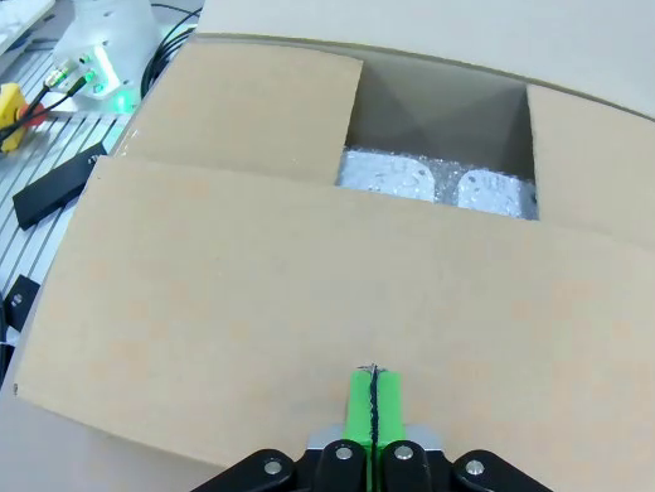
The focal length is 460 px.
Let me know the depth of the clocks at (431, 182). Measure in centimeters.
26.3 centimeters

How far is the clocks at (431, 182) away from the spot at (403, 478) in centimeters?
20.0 centimeters

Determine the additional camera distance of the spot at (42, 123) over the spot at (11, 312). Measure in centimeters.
17.8 centimeters

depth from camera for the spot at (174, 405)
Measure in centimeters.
14.6 centimeters

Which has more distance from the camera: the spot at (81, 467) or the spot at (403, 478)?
The spot at (81, 467)

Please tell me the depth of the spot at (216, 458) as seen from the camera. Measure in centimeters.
13.8 centimeters

